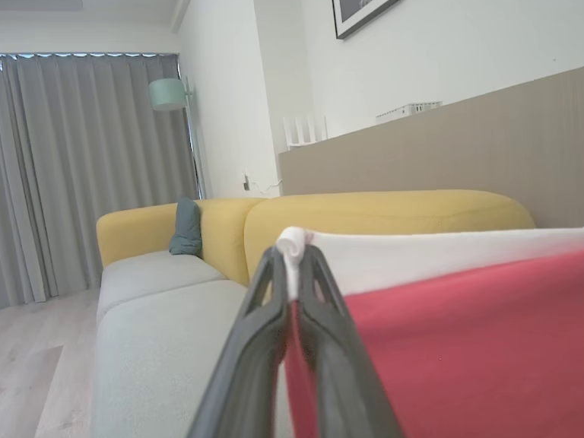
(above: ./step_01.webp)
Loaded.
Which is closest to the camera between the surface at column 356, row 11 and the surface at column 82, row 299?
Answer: The surface at column 356, row 11.
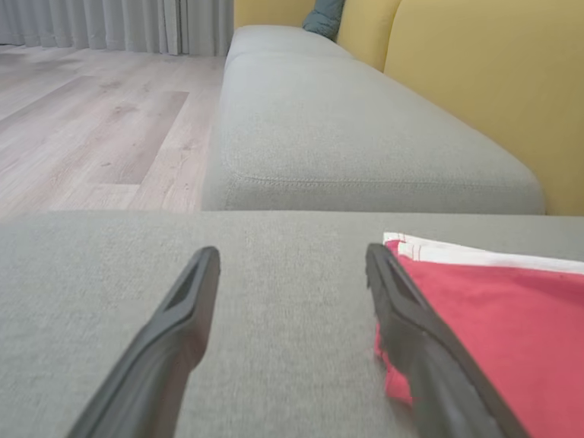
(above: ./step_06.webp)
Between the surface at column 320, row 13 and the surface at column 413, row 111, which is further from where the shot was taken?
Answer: The surface at column 320, row 13.
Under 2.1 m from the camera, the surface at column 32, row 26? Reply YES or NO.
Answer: NO.
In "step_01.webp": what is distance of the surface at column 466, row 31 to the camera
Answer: 1.16 m.
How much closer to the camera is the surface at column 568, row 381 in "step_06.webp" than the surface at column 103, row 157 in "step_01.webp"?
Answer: 3.20 m.
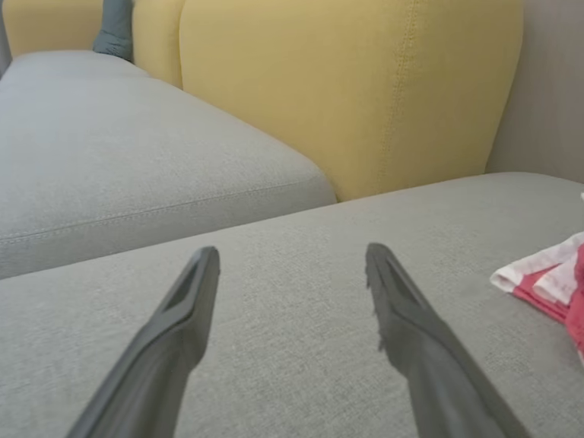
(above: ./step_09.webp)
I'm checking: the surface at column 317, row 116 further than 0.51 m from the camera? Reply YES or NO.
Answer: YES.
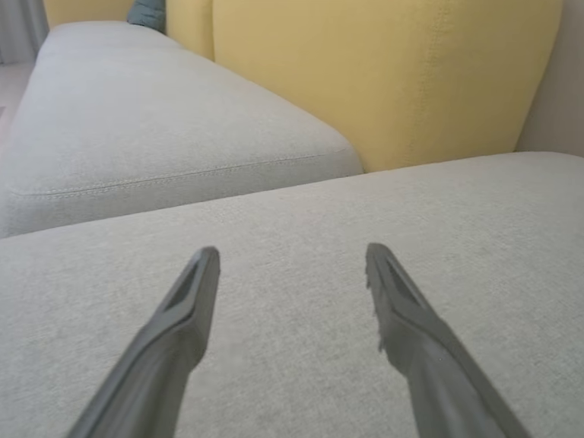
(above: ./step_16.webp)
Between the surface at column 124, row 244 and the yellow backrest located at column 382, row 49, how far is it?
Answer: 0.52 m.
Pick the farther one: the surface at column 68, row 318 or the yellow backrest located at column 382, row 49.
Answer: The yellow backrest located at column 382, row 49.
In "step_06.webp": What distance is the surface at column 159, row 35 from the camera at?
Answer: 3.28 m.
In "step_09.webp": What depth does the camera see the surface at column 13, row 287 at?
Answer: 0.27 m.
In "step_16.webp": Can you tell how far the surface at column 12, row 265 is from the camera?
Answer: 0.27 m.
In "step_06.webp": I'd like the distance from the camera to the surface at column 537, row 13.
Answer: 0.70 m.
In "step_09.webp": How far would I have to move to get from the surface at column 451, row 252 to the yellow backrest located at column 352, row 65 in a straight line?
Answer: 0.40 m.
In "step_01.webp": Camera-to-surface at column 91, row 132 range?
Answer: 3.35 m.
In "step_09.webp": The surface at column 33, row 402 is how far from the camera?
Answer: 0.18 m.
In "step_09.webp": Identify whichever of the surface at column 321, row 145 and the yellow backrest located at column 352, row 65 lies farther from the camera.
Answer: The surface at column 321, row 145.
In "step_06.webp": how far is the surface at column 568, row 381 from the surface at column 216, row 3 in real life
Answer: 3.71 m.
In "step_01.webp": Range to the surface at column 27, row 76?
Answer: 3.12 m.
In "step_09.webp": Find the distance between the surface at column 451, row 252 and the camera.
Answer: 0.32 m.
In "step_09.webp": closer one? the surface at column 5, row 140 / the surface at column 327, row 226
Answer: The surface at column 327, row 226.
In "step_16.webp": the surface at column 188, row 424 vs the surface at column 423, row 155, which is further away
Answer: The surface at column 423, row 155.
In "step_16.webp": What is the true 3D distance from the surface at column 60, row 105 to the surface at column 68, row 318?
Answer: 0.58 m.
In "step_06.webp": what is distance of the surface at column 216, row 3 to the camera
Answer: 3.23 m.
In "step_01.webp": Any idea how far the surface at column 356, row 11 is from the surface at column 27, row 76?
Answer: 3.00 m.
